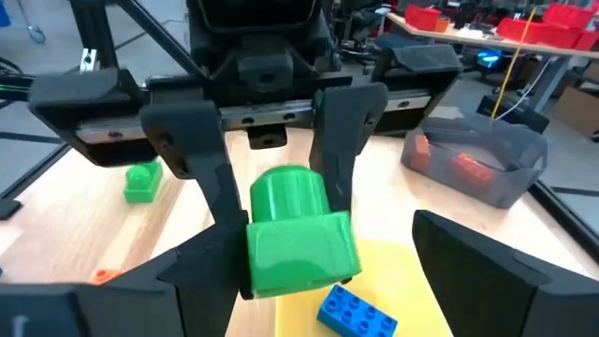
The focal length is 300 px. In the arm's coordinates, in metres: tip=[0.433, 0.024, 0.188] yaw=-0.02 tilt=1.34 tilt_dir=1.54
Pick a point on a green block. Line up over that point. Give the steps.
Green block: at (144, 173)
Going straight down, the gripper lands at: (330, 221)
Error right in the picture: about -0.189 m
Error up in the picture: about 0.217 m
Picture right, in the arm's axes = (cos(yaw), sin(yaw)) = (cos(-0.02), sin(-0.02)) = (1.000, -0.020)
Picture up, in the arm's axes = (-sin(yaw), cos(yaw)) = (0.020, 1.000)
Move = error right * picture right + error up * picture up = -0.189 * (1.000, -0.020) + 0.217 * (0.020, 1.000) = (-0.185, 0.221) m
Target = tip + move = (0.433, 0.024) + (-0.185, 0.221) = (0.248, 0.245) m
Distance to move = sqrt((-0.185)^2 + 0.221^2) = 0.288 m
Lined up before moving (within 0.02 m)? 0.288 >= 0.02, so no
